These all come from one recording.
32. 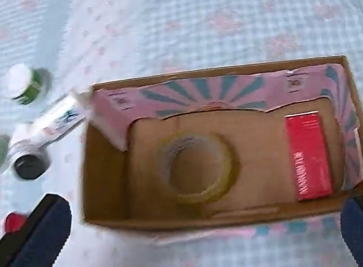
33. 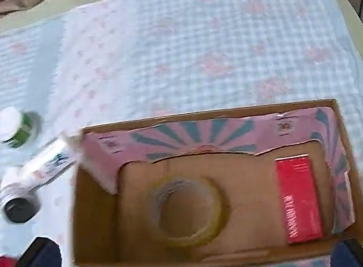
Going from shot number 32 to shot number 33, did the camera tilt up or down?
Up.
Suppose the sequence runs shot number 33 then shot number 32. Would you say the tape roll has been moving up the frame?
Yes.
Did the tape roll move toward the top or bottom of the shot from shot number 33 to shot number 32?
Top.
